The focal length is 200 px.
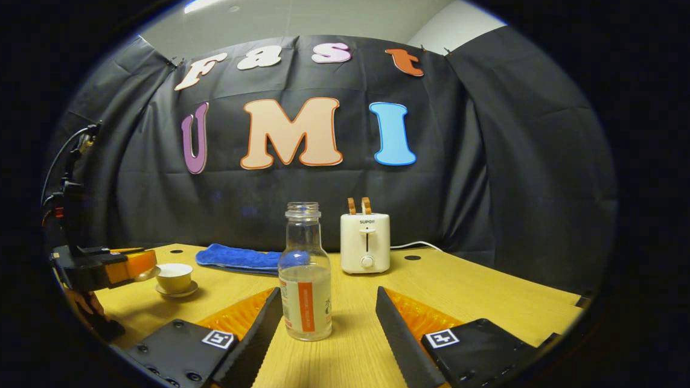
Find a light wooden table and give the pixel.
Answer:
[487,298]

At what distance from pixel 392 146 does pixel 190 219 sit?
957mm

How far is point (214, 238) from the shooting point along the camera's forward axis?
2.206 ft

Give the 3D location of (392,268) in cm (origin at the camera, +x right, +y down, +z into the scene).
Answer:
(14.7, 25.2, 52.8)

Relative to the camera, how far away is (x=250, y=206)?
69.6cm

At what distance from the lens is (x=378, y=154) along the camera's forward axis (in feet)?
2.454

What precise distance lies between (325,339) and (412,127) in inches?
34.05

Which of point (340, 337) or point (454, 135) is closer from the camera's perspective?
point (340, 337)

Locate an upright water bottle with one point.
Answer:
(305, 280)

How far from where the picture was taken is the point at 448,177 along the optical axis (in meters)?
0.762

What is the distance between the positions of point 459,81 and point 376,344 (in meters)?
1.295

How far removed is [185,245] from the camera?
2.119 ft

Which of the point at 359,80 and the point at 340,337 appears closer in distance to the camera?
the point at 340,337

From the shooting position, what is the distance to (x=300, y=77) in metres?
0.748

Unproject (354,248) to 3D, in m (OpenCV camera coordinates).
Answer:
(0.027, 0.161, 0.483)

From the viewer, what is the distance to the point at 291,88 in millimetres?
739

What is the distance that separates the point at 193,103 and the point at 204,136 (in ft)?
1.103

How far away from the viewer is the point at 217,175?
678 millimetres

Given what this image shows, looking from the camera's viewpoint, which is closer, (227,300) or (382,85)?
(227,300)
